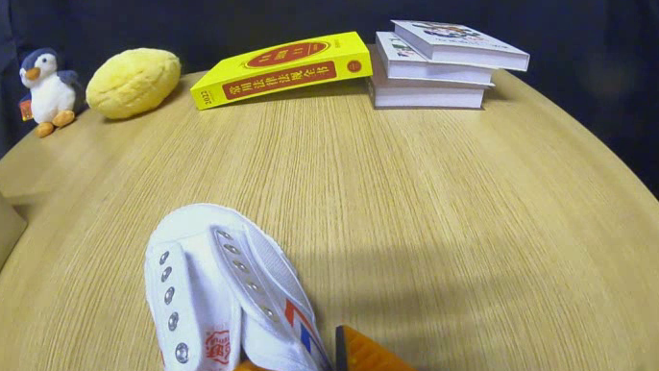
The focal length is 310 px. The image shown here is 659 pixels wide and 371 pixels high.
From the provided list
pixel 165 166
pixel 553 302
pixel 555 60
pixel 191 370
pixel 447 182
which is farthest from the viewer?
pixel 555 60

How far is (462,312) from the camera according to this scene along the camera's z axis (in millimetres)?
167

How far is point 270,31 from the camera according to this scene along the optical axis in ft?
1.997

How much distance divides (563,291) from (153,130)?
0.506 metres

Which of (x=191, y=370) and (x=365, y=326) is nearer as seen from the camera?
(x=191, y=370)

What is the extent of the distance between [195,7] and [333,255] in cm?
70.1

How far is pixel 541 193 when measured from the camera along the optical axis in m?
0.249

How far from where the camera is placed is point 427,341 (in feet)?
0.503

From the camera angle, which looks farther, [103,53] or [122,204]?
[103,53]

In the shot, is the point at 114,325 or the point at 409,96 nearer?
the point at 114,325

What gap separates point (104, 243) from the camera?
0.747 ft

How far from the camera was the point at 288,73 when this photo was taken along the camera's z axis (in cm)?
40.3

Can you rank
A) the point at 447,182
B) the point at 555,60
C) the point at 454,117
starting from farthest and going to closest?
the point at 555,60
the point at 454,117
the point at 447,182

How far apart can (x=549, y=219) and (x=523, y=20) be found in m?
0.619

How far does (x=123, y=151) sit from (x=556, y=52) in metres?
0.912

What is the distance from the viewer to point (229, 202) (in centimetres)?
26.2

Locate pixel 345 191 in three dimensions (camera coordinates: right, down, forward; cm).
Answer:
(1.3, 0.6, 26.4)

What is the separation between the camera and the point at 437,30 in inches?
17.30

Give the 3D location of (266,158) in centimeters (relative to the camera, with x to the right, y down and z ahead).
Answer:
(-6.3, -3.2, 31.1)

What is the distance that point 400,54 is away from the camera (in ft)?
1.254

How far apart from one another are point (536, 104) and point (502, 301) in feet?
1.305

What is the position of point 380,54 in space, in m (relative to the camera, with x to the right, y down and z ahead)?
(0.081, -0.236, 0.450)

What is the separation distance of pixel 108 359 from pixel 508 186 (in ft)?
1.179
